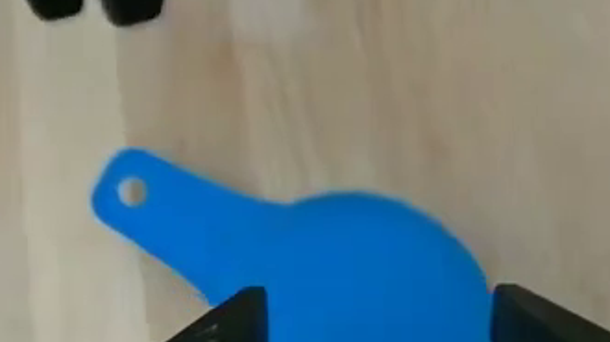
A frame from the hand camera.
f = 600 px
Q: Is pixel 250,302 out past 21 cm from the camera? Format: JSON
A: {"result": false}
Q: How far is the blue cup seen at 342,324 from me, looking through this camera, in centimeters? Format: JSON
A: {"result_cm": 14.3}
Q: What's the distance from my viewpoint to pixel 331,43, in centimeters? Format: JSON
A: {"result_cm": 21.6}
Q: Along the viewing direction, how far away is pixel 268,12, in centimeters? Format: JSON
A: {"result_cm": 22.7}
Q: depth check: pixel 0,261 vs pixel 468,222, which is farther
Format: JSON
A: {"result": "pixel 0,261"}
